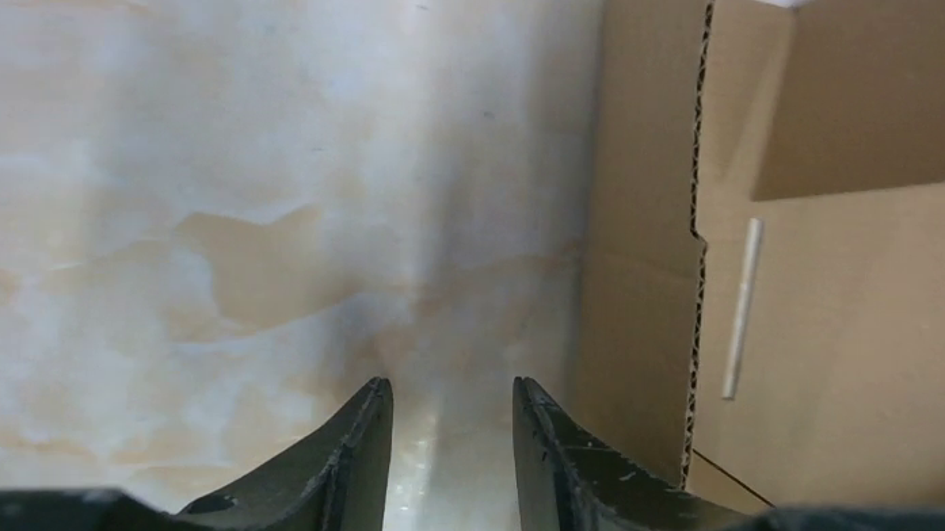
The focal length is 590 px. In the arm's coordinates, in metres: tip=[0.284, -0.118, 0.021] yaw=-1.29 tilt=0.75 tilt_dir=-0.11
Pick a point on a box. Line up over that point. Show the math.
Box: pixel (898, 289)
Spot straight below the gripper: (438, 382)
Offset right in the image: about 0.177 m
Offset up in the image: about 0.019 m
Image right, in the arm's axes = (cos(yaw), sin(yaw)) = (cos(-1.29), sin(-1.29)) = (0.277, -0.961)
Image up, in the arm's axes = (-sin(yaw), cos(yaw)) = (0.961, 0.277)
Move = offset right * image right + offset up * image up = 0.177 * (0.277, -0.961) + 0.019 * (0.961, 0.277) = (0.067, -0.165) m
New position = tip + move = (0.284, -0.118) + (0.067, -0.165) = (0.351, -0.283) m
Distance to move = sqrt(0.067^2 + (-0.165)^2) = 0.178 m
Lined up before moving (within 0.02 m)? 0.178 >= 0.02, so no
